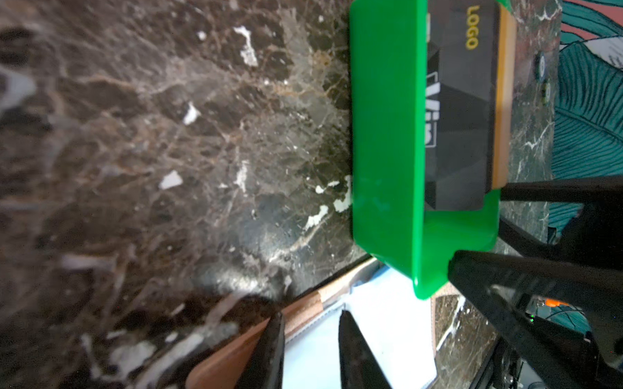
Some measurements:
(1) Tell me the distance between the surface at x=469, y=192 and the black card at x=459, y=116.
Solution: Around 35 millimeters, point to point.
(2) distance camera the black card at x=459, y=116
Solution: It's 106 millimeters away.
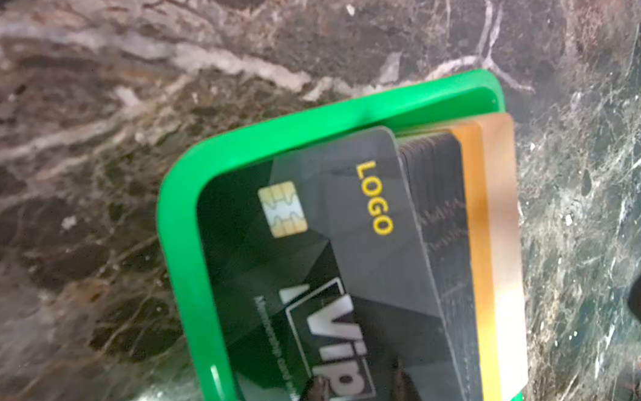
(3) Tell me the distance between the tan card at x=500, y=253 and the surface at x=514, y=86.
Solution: Around 106 millimeters, point to point.
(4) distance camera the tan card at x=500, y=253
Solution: It's 114 millimeters away.
